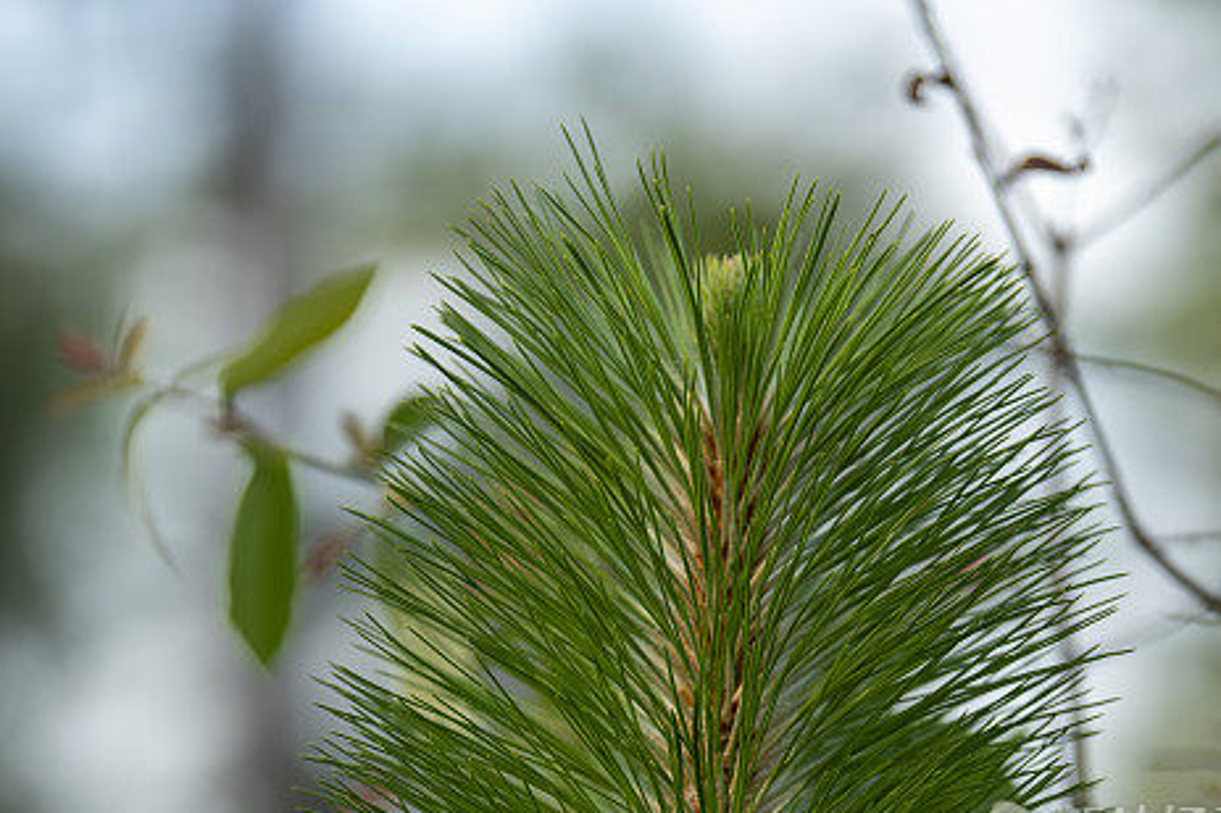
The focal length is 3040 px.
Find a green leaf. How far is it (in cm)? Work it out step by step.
Location: (264, 553)
Opposite edges: (264, 664), (269, 443)
Size in pixels = √((269 - 264)² + (664 - 443)²) = 221 px
Real size ≈ 7.5 cm
Depth = focal length · real size / size in pixels = 3040 · 7.5 / 221 = 103.2 cm
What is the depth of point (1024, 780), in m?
0.83
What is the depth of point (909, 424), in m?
0.83
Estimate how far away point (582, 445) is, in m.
0.83
